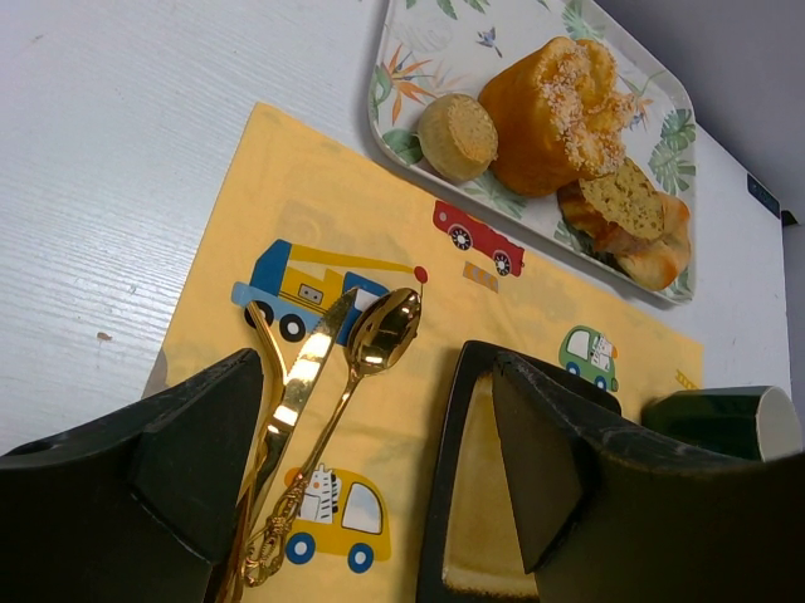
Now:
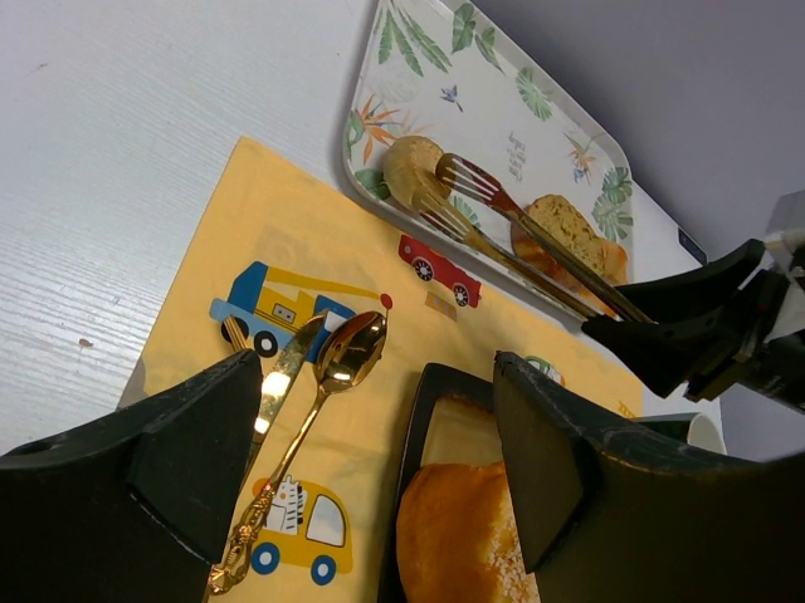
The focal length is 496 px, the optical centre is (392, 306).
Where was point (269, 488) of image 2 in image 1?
[302, 477]
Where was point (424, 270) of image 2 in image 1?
[461, 238]
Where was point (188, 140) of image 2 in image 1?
[199, 110]
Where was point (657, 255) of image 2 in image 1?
[722, 206]
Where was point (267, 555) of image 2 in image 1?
[302, 545]
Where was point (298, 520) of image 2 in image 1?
[333, 509]
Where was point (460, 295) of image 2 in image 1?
[502, 264]
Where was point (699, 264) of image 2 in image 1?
[771, 214]
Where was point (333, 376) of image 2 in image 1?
[365, 359]
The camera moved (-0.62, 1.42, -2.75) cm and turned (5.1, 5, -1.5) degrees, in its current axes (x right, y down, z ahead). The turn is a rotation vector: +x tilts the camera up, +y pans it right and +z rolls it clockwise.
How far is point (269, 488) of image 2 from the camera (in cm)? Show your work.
In image 1: (302, 477)
Lens distortion: small
Corrected for the turn = (302, 477) rotated by (-5.1, -5, 1.5) degrees = (247, 529)
Disparity in y = 529 - 488 = 41 px
Pixels from centre = 529 - 306 = 223 px
Depth = (focal length · move down - pixels from centre · move ahead) / disparity = (496 · 1.42 - 223 · (-2.75)) / 41 = (704.32 - (-613.25)) / 41 = 1317.57 / 41 = 32.1 cm
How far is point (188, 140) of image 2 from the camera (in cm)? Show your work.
In image 1: (199, 110)
Lens distortion: small
Corrected for the turn = (199, 110) rotated by (-5.1, -5, 1.5) degrees = (159, 148)
Disparity in x = 159 - 188 = -29 px
Pixels from centre = 159 - 392 = -233 px
Depth = (focal length · move right - pixels from centre · move ahead) / disparity = (496 · (-0.62) - (-233) · (-2.75)) / (-29) = (-307.52 - 640.75) / (-29) = -948.27 / (-29) = 32.7 cm
